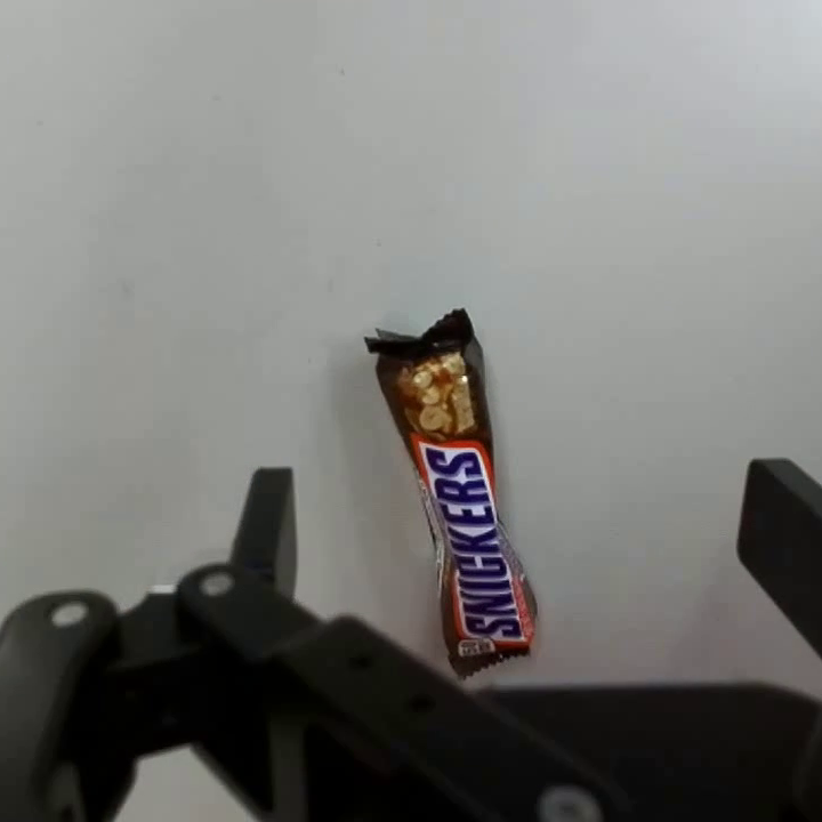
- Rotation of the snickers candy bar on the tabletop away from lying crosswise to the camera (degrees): 77°
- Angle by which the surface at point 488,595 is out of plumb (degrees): 79°
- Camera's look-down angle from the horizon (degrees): 68°
